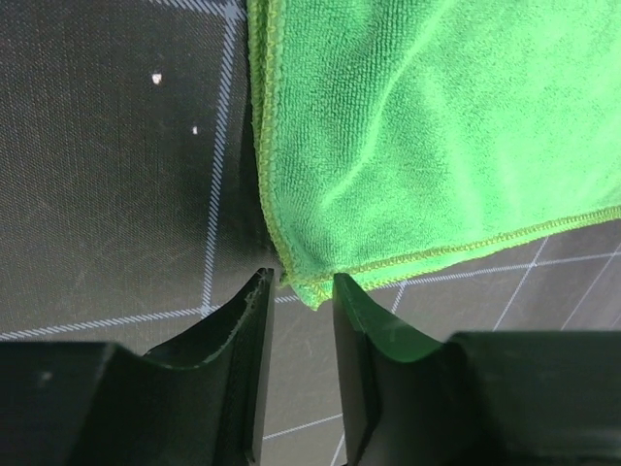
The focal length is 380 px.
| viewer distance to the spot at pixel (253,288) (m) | 0.125 |
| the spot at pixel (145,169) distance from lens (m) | 0.118 |
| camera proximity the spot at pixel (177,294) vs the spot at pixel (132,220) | spot at pixel (132,220) |
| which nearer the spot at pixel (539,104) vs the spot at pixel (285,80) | spot at pixel (285,80) |
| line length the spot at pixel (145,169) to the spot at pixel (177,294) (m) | 0.053 |
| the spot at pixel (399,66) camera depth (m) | 0.129 |
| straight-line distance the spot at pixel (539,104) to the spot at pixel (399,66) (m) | 0.082 |
